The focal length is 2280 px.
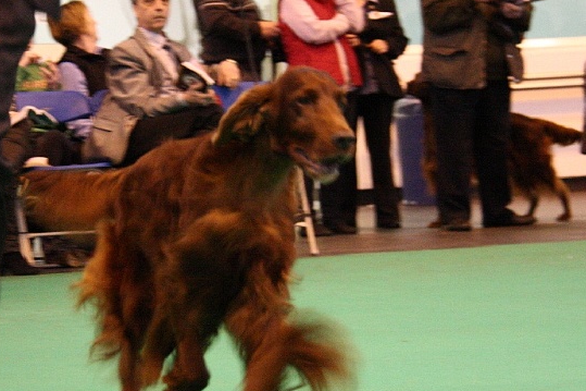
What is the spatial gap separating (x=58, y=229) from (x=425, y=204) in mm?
13735

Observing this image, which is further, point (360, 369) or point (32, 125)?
point (32, 125)

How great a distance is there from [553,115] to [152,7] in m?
9.31

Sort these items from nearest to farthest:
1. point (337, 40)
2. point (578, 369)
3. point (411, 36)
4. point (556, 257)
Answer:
1. point (578, 369)
2. point (556, 257)
3. point (337, 40)
4. point (411, 36)

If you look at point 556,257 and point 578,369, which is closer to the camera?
point 578,369

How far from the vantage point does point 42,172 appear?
6679mm

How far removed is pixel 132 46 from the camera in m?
12.5

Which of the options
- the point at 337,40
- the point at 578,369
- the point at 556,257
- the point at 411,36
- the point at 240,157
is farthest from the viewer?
the point at 411,36

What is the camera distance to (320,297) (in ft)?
33.3

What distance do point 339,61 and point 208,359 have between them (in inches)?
268

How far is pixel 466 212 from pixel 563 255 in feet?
9.08

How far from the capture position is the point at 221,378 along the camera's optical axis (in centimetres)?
710

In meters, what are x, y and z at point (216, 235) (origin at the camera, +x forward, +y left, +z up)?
(5.38, 0.18, -0.09)

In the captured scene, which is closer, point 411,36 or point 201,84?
point 201,84

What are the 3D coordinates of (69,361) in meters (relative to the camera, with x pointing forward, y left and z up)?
(7.71, 0.76, -0.56)

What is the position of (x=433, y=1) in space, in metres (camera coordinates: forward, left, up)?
(14.62, -0.90, 1.24)

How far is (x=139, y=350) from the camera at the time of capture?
600cm

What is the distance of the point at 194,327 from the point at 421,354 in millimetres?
1903

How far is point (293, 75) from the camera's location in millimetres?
5662

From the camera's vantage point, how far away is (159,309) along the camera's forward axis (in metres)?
5.76

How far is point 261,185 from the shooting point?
17.9ft

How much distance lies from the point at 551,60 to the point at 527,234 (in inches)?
281

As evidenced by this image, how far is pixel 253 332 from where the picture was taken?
17.3 feet
